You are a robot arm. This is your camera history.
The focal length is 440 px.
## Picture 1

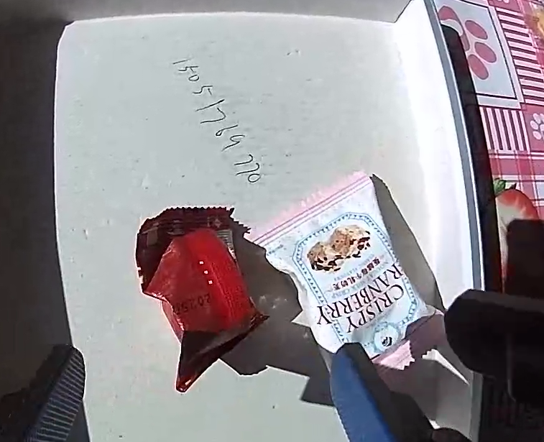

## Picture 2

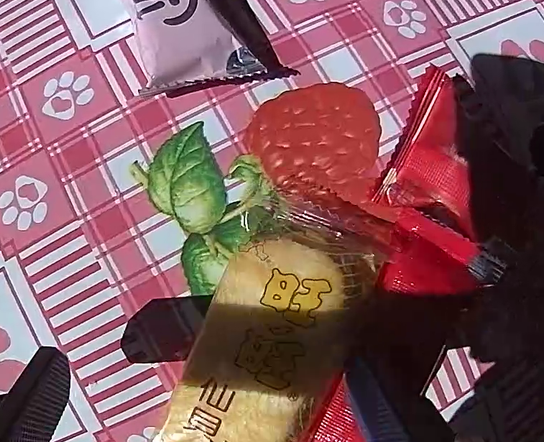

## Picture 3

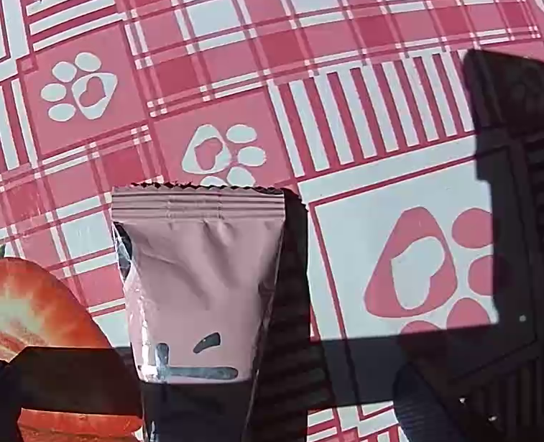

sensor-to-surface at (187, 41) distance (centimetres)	10.3
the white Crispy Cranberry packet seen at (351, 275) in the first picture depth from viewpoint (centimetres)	16.4
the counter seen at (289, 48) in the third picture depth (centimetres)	10.7
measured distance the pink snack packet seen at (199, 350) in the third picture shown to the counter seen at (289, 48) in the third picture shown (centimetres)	7.6
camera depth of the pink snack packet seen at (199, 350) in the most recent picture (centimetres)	9.1
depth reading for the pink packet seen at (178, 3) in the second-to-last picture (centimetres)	12.9
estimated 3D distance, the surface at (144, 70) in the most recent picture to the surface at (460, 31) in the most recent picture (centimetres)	9.0
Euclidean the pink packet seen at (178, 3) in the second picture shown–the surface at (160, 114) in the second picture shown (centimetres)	3.8
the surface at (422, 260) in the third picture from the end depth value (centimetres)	19.4
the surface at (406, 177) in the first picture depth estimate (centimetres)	19.7
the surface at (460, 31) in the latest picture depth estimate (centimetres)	11.4
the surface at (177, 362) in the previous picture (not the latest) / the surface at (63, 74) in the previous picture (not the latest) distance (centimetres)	10.7
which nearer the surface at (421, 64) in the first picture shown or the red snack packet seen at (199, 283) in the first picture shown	red snack packet seen at (199, 283) in the first picture shown
